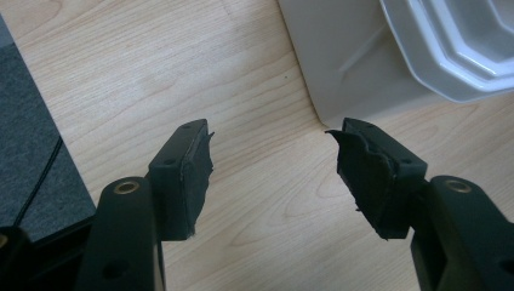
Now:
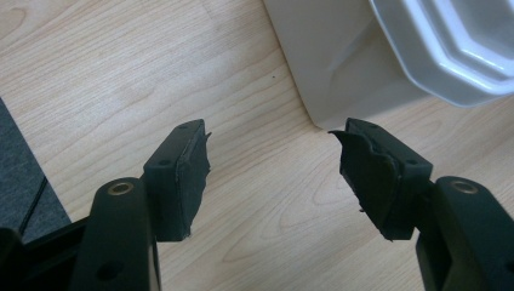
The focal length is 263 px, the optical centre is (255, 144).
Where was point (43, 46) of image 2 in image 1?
[75, 36]
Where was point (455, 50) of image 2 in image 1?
[452, 52]
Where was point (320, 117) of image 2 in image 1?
[328, 115]
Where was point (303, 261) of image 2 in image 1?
[305, 249]
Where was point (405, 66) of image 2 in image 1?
[411, 65]
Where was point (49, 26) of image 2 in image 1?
[82, 17]
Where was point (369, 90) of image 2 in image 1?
[377, 88]
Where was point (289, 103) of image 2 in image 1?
[299, 102]
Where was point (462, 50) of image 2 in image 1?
[458, 53]
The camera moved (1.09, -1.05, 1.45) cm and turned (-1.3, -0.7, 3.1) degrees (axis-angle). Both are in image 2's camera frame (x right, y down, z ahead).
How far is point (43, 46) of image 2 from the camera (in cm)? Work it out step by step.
In image 1: (75, 36)
Lens distortion: small
With the camera's turn undone = (75, 36) rotated by (1.3, 0.7, -3.1) degrees = (72, 40)
Disparity in x = 72 - 43 = 29 px
Pixels from centre = 72 - 255 = -183 px
Depth = (focal length * move right - pixels from centre * move ahead) / disparity = (263 * 1.09 - (-183) * 1.45) / 29 = (286.67 - (-265.35)) / 29 = 552.02 / 29 = 19.0 cm
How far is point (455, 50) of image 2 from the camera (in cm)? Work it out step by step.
In image 1: (452, 52)
Lens distortion: small
With the camera's turn undone = (452, 52) rotated by (1.3, 0.7, -3.1) degrees = (453, 34)
Disparity in y = 34 - 50 = -16 px
Pixels from centre = 34 - 144 = -110 px
Depth = (focal length * move down - pixels from centre * move ahead) / disparity = (263 * (-1.05) - (-110) * 1.45) / (-16) = (-276.15 - (-159.5)) / (-16) = -116.65 / (-16) = 7.3 cm
